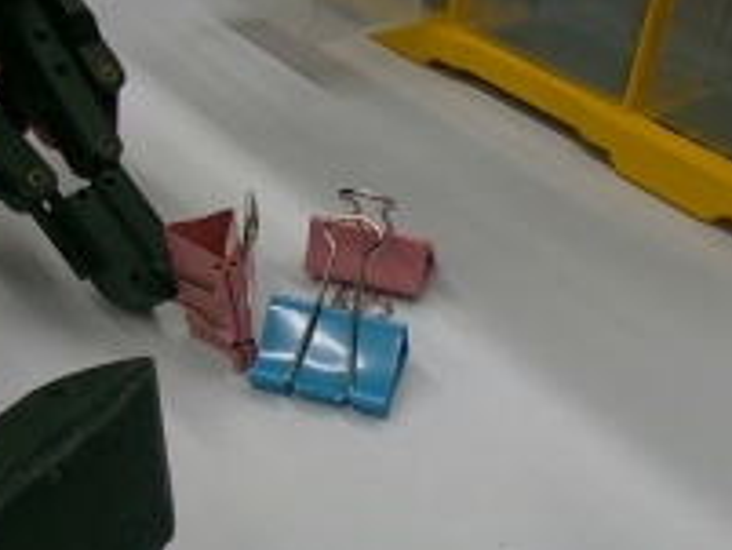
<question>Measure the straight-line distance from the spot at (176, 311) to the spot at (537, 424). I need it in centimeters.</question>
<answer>approximately 12.1 cm</answer>
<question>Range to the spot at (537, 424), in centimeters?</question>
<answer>approximately 22.8 cm</answer>
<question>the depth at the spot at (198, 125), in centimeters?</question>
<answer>approximately 37.1 cm</answer>
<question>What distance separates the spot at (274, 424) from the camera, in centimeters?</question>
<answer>approximately 22.6 cm</answer>
